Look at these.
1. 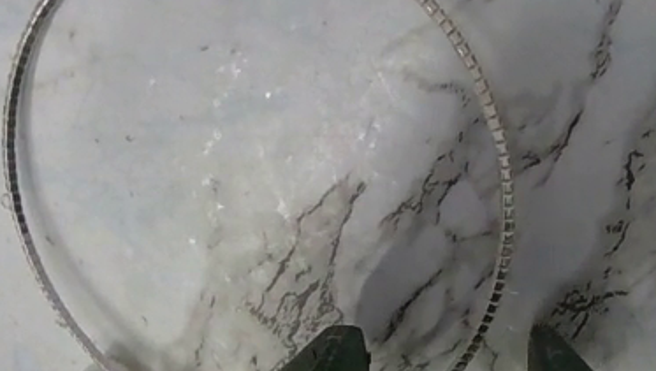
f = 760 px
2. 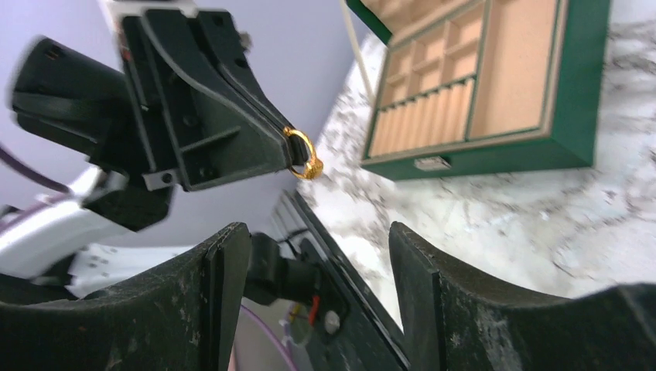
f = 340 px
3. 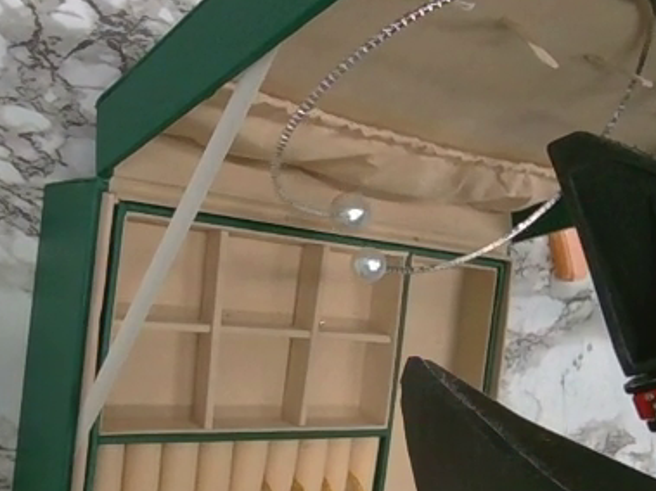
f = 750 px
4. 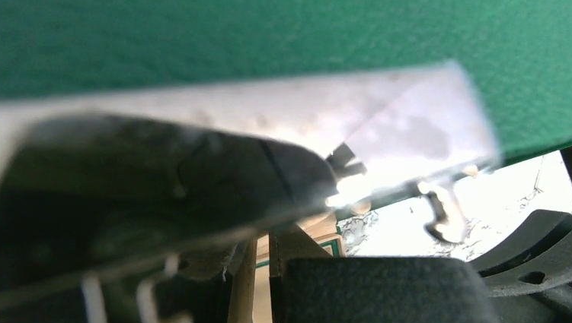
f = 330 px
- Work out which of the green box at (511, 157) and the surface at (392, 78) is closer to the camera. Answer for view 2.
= green box at (511, 157)
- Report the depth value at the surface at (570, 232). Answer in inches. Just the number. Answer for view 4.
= 5.7
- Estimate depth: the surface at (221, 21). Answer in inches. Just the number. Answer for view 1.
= 5.7
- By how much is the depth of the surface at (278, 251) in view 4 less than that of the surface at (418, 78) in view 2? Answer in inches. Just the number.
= 12.3
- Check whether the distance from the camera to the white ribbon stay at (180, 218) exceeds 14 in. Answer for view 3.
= no
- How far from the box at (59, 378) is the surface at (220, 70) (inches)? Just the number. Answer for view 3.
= 5.4
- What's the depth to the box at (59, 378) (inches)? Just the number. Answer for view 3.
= 10.5
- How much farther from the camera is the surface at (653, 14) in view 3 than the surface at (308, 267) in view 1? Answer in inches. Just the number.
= 2.4
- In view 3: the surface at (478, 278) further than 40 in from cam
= no
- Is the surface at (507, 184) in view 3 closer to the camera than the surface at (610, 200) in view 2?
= no
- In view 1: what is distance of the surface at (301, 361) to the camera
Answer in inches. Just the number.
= 4.9
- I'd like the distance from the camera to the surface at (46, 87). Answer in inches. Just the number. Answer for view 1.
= 6.4
